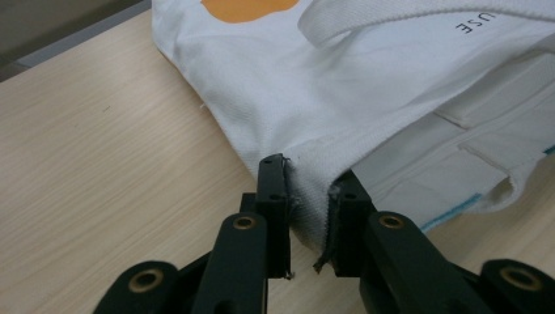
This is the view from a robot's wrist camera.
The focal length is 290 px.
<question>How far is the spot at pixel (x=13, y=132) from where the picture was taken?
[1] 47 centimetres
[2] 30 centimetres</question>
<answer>[2]</answer>
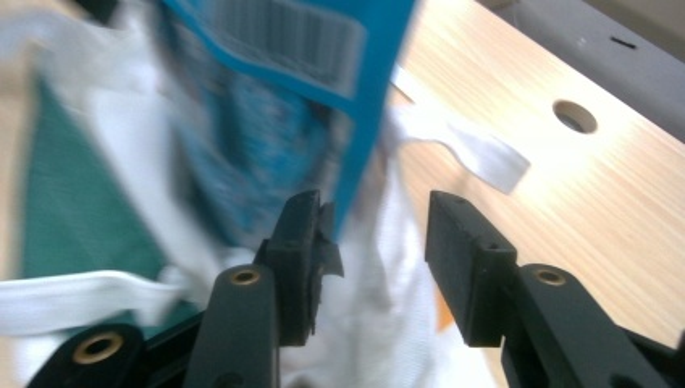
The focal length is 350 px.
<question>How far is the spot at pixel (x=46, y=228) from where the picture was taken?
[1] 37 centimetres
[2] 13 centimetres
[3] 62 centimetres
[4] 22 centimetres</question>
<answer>[4]</answer>
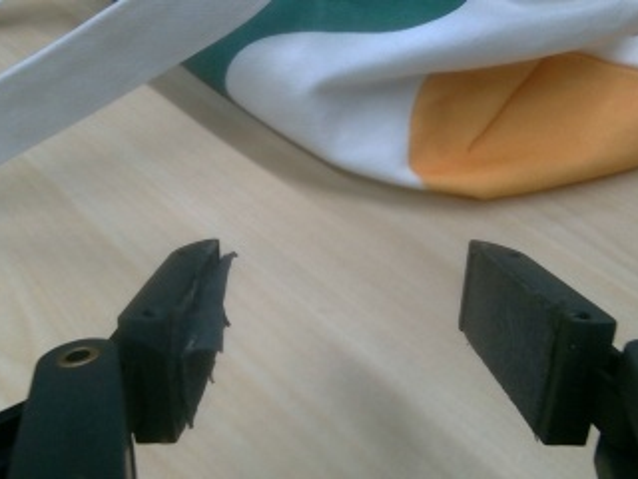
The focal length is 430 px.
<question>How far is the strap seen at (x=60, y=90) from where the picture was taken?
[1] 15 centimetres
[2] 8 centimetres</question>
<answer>[1]</answer>
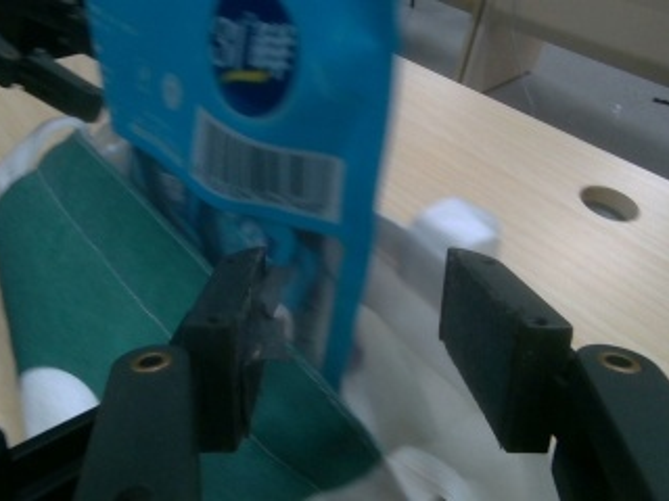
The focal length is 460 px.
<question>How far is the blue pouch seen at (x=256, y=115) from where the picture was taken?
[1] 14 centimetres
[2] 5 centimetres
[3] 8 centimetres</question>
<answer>[1]</answer>
